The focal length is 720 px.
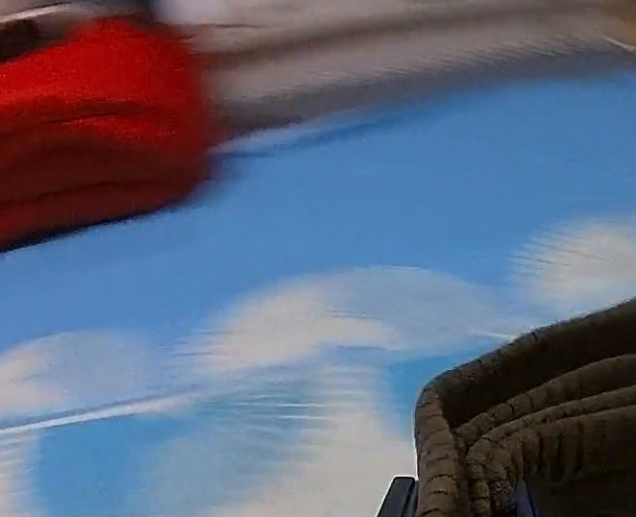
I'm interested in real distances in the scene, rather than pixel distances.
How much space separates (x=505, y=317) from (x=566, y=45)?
1003mm

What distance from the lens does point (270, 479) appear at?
0.47 metres

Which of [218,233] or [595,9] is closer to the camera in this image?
[218,233]

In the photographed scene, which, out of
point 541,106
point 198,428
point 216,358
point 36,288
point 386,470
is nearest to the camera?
point 386,470

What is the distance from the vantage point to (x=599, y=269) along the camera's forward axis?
604 mm

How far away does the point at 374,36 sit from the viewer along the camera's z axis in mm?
1398

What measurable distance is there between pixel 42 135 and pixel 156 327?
14.33 inches

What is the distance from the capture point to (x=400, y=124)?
1114 mm

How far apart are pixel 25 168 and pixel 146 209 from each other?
184mm

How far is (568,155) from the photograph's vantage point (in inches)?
33.86

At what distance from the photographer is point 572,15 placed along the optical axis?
53.77 inches

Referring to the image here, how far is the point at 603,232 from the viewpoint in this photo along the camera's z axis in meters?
0.66

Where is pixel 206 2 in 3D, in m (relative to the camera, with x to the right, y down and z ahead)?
(-0.249, -0.530, 1.430)

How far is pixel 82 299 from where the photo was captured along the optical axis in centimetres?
80.0

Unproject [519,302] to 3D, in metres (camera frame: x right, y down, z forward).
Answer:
(0.168, 0.036, 0.587)

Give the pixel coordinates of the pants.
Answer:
[574,390]

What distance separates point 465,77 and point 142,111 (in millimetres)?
653

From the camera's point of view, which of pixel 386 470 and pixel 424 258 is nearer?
pixel 386 470
